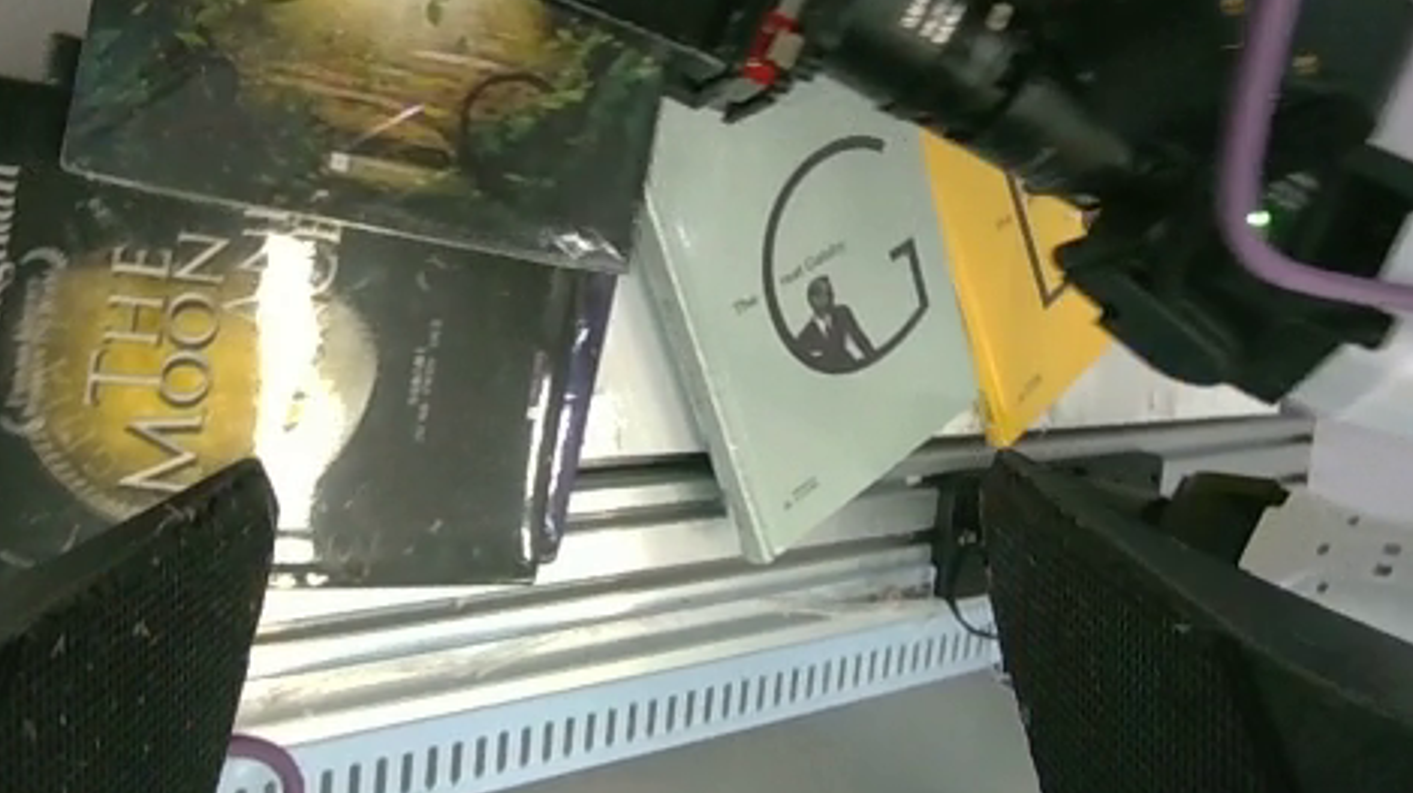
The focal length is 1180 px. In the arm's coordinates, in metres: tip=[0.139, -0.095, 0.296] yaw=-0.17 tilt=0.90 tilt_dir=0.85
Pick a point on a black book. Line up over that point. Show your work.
Black book: pixel (112, 345)
Where the gripper would land: (164, 272)
Error right in the picture ≈ -0.016 m
Error up in the picture ≈ -0.021 m
Picture right, in the arm's axes = (cos(yaw), sin(yaw)) = (cos(-0.17), sin(-0.17)) = (0.986, -0.169)
Picture up, in the arm's axes = (-sin(yaw), cos(yaw)) = (0.169, 0.986)
Move = error right × picture right + error up × picture up = -0.016 × (0.986, -0.169) + (-0.021) × (0.169, 0.986) = (-0.019, -0.018) m
New position = tip + move = (0.139, -0.095) + (-0.019, -0.018) = (0.120, -0.113) m
Distance to move = √((-0.019)² + (-0.018)²) = 0.026 m
Lined up before moving (within 0.02 m)? 0.026 ≥ 0.02, so no
